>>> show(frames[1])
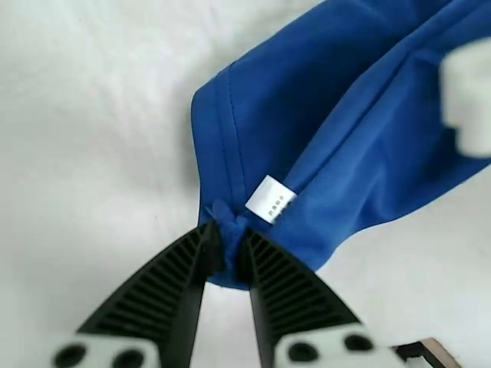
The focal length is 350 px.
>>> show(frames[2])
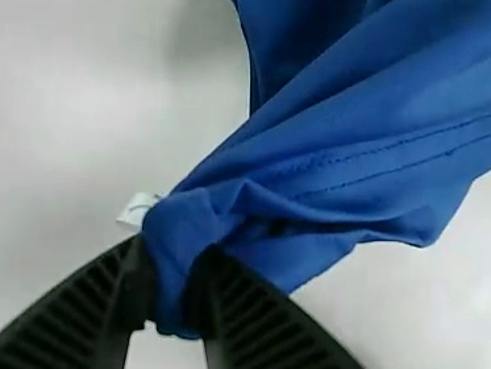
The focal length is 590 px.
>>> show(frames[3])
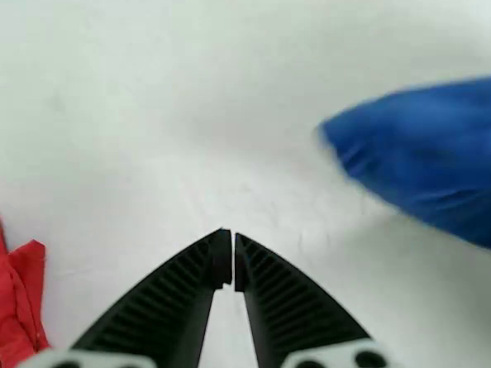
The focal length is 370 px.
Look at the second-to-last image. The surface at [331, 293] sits 10.5 inches from the camera.
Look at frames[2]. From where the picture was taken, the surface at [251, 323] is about 4.1 inches away.
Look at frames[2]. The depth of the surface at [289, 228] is 5.7 inches.
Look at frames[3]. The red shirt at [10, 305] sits 12.2 inches from the camera.
